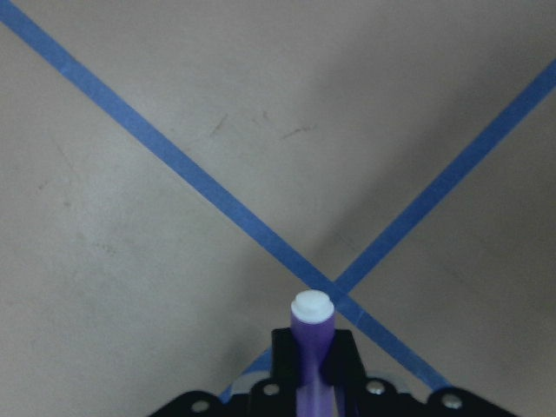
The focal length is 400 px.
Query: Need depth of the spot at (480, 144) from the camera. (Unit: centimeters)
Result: 19.1
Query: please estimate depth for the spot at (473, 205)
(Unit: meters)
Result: 0.198
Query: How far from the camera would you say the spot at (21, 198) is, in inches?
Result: 8.0
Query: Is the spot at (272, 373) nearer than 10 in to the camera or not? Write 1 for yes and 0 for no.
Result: 1
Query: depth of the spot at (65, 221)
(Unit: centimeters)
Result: 20.6
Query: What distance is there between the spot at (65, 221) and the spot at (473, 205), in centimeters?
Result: 20.5
